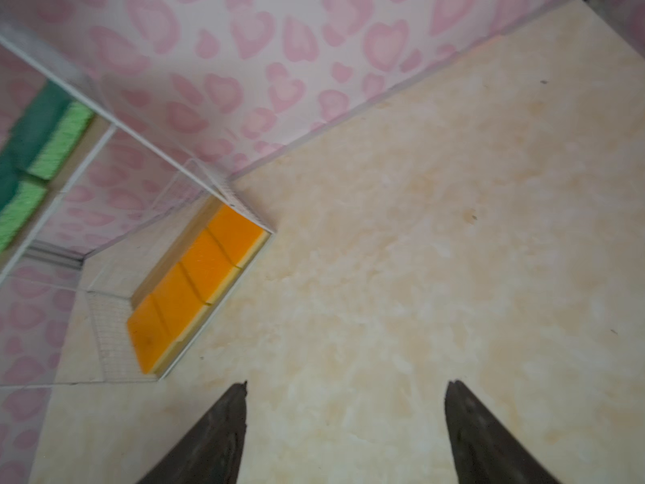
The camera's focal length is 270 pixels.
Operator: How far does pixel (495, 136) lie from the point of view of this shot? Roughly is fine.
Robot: 34 cm, roughly.
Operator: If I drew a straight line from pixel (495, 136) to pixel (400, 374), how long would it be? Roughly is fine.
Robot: Just about 31 cm.
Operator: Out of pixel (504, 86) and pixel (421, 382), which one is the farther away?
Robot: Pixel (504, 86) sits farther back.
